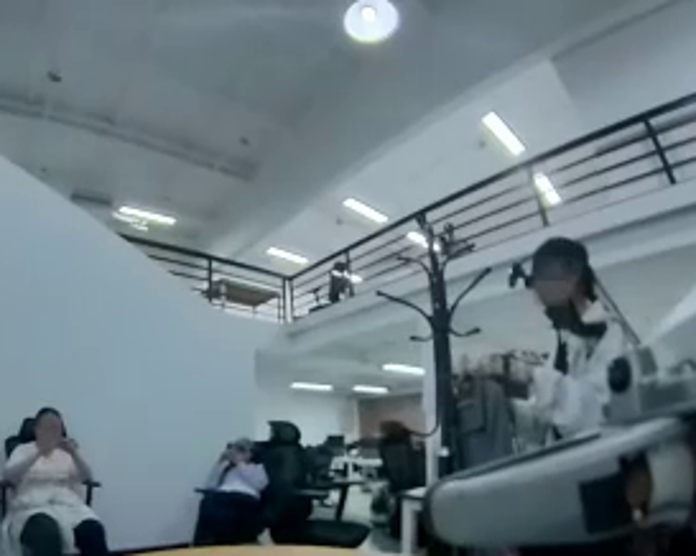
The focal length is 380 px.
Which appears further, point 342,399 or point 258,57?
point 342,399

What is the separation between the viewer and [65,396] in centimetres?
183.1

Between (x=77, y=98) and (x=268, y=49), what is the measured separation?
2.266 meters

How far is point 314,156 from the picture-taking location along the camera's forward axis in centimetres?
490.0

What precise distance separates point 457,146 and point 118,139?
13.870 ft

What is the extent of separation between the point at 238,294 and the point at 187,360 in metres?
2.078

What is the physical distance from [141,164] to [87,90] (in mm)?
1255

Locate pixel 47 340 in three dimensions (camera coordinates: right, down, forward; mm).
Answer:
(-1825, 291, 1871)

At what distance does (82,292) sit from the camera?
7.154 ft

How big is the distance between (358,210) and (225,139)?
2159 mm

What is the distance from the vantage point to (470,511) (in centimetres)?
11.8

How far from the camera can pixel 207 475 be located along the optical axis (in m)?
2.417

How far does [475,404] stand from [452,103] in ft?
11.752

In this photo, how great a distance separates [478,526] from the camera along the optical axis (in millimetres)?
116

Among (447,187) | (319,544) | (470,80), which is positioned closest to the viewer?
(319,544)

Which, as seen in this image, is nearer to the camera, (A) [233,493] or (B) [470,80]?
(A) [233,493]

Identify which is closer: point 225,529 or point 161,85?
point 225,529

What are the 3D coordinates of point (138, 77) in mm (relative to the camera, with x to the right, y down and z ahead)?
(-2143, -2440, 3959)

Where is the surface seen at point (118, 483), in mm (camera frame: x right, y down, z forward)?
(-1412, 1280, 1884)

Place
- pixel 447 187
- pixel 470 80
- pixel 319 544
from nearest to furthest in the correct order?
pixel 319 544, pixel 470 80, pixel 447 187

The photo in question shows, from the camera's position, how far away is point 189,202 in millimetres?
5758

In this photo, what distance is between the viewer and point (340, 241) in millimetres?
6701

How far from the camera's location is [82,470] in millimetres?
1574
